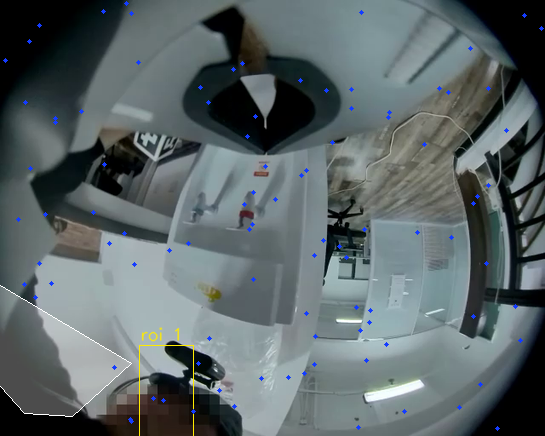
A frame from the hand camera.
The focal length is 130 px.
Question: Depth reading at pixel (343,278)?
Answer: Approx. 439.7cm

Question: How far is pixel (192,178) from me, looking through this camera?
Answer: Approx. 29.1cm

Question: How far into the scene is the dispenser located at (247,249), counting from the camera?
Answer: Approx. 22.3cm

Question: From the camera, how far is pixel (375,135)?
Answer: Approx. 58.9cm

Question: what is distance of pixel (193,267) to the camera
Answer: Approx. 20.9cm

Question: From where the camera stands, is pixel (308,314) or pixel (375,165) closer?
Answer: Pixel (308,314)

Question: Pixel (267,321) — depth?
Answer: Approx. 15.9cm

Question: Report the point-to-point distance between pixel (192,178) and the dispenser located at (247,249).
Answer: Approx. 22.7cm

